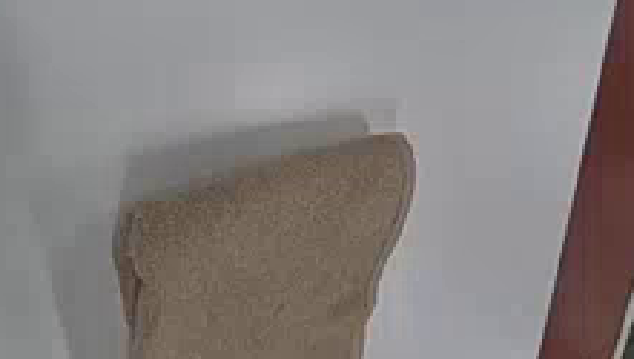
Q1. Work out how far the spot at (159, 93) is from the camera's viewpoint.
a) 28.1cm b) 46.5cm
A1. a

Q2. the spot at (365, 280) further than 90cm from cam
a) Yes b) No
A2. b

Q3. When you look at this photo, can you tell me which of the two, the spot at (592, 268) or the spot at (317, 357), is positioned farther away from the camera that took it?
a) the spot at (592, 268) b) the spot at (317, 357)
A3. a

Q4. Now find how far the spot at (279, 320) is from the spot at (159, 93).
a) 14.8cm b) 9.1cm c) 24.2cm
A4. a

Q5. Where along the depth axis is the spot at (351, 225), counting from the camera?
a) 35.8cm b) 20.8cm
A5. a

